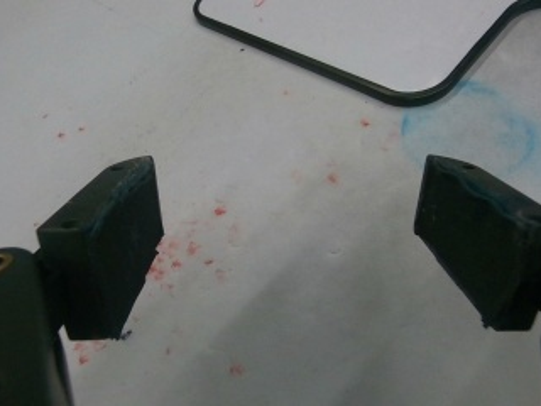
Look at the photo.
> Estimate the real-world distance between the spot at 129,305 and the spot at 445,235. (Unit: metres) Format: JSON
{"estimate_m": 0.081}
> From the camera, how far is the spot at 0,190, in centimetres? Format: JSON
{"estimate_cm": 18.1}
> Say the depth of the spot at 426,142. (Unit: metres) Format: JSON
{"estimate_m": 0.137}
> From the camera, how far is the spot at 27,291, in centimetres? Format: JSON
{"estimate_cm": 6.3}
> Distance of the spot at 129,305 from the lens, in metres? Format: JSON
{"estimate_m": 0.087}
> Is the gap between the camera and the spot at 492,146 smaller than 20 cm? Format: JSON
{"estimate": true}
